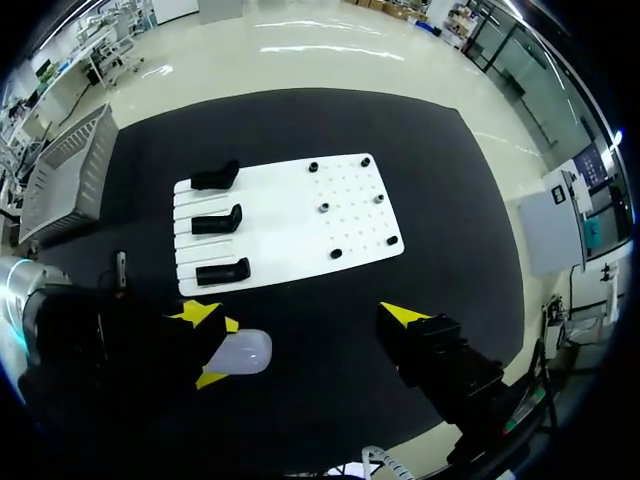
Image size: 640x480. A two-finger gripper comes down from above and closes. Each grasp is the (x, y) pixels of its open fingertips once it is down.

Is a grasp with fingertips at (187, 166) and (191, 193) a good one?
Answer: No

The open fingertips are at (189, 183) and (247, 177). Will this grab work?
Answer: Yes

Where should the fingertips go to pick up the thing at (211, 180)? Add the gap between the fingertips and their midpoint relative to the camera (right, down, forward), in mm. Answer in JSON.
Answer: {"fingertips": [[216, 198], [218, 167]], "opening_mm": 47, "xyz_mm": [-118, -67, 252]}

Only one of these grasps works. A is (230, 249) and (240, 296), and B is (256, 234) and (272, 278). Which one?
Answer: A

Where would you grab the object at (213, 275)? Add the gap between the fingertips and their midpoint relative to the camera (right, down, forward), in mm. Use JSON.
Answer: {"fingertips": [[224, 256], [229, 292]], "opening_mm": 43, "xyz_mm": [-92, 47, 225]}

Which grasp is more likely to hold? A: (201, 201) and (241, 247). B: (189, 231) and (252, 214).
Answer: B

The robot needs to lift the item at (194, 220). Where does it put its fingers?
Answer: [[219, 210], [221, 242]]

